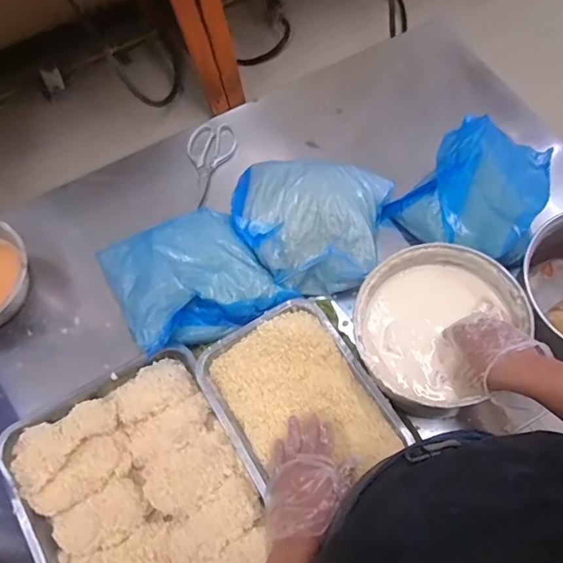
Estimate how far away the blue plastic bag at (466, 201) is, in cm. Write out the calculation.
Opposite edges: (393, 201), (518, 261)
True size: about 20.9 cm
Apparent size = sqrt((518 - 393)^2 + (261 - 201)^2) = 139 px
Focal length: about 480 px
Distance = focal length * true size / apparent size = 480 * 20.9 / 139 = 72.2 cm
